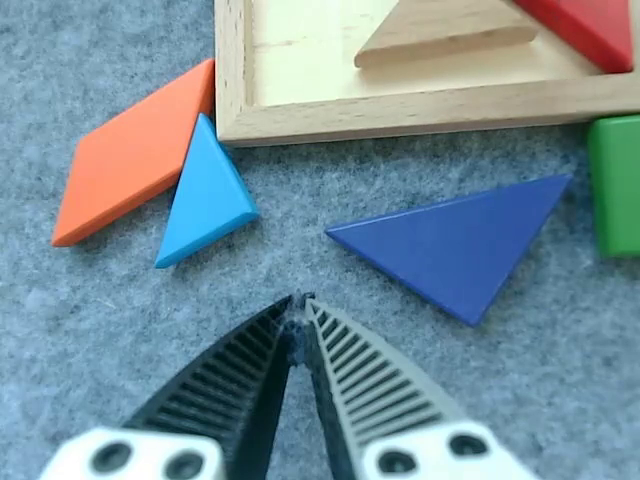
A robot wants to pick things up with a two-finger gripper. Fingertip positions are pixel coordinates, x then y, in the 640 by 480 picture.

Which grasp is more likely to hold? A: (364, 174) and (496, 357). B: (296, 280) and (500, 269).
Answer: A

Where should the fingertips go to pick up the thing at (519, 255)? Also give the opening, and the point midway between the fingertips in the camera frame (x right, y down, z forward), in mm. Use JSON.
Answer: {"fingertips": [[429, 164], [478, 364]], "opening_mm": 56, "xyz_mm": [37, 6, 125]}

